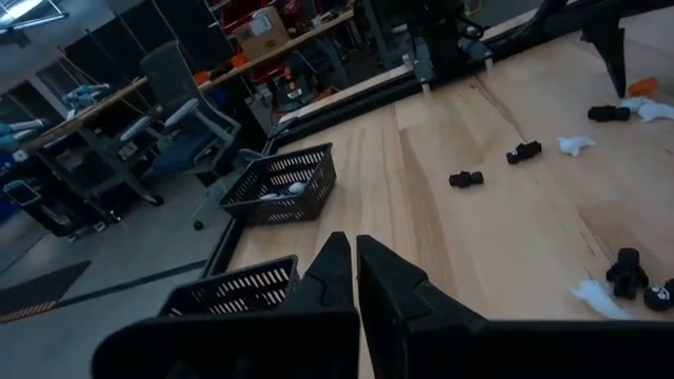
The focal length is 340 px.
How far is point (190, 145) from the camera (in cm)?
227.8
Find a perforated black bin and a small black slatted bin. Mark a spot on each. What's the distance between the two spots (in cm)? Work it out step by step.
Perforated black bin: at (305, 204), depth ≈ 42.1 cm
Small black slatted bin: at (246, 290), depth ≈ 33.8 cm
Difference across the image ≈ 9.6 cm
Depth difference = 42.1 − 33.8 = 8.3 cm
Distance = √(difference across the image² + depth difference²) = √(9.6² + 8.3²) = 12.7 cm
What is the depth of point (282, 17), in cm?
249.8
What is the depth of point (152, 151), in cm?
356.6
